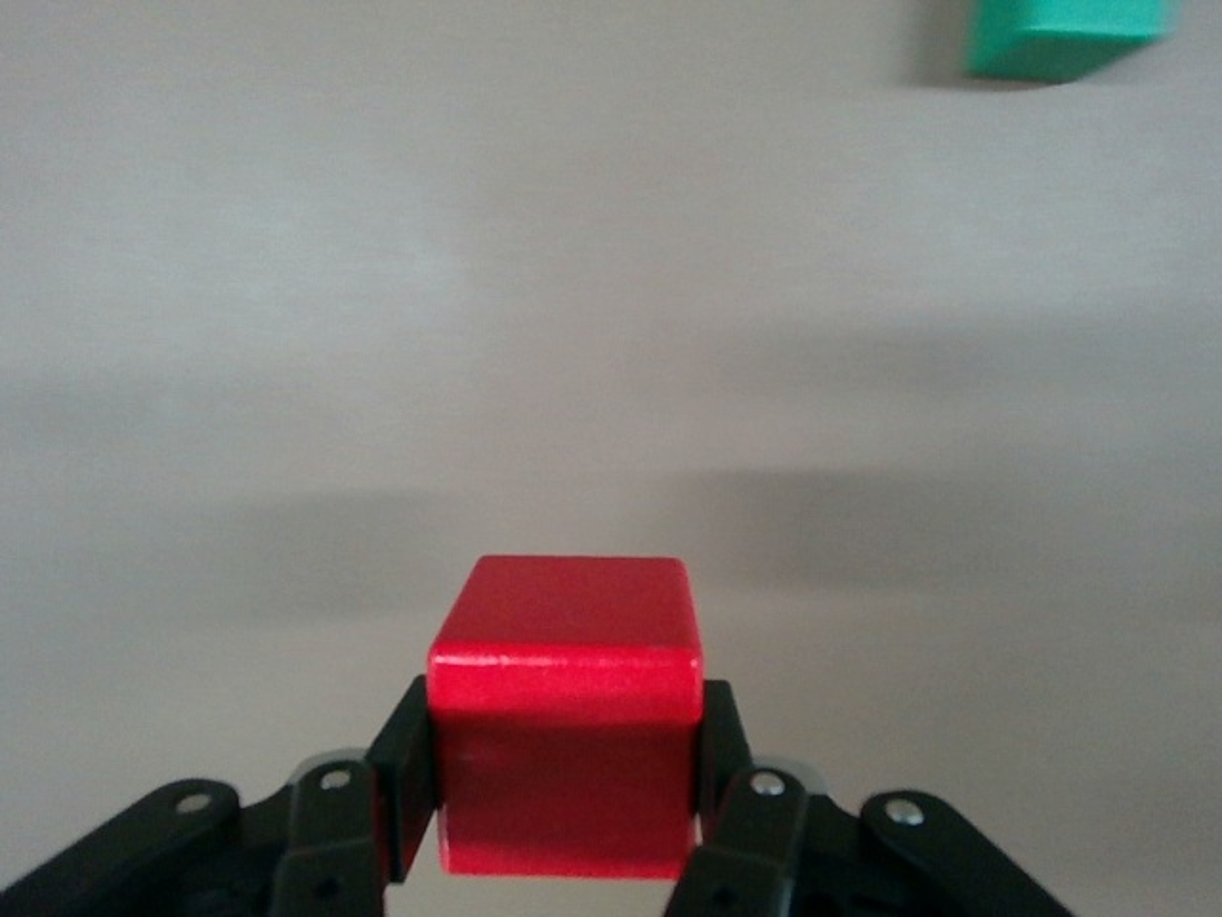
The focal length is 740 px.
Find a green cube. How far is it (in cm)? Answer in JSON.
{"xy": [1024, 39], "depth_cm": 26.6}
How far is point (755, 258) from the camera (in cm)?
32.2
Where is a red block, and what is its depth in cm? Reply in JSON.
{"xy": [566, 669], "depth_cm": 13.2}
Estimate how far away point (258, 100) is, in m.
0.311
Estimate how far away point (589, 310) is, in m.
0.328
